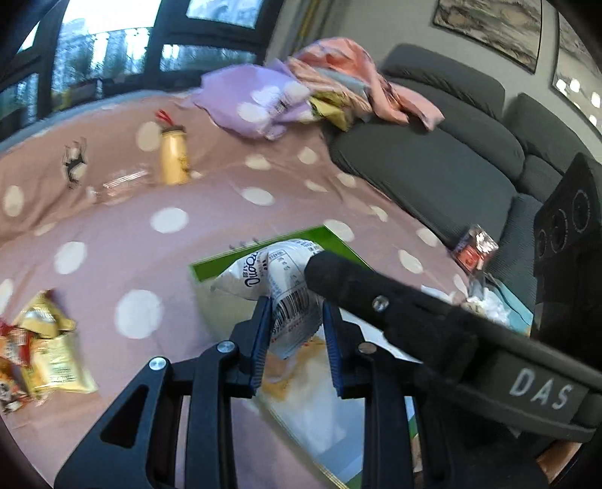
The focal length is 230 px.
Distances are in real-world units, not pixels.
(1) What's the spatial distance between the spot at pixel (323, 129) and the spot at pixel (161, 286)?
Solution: 719 mm
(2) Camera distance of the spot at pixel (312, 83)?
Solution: 565 mm
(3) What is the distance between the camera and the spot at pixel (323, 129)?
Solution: 744 mm
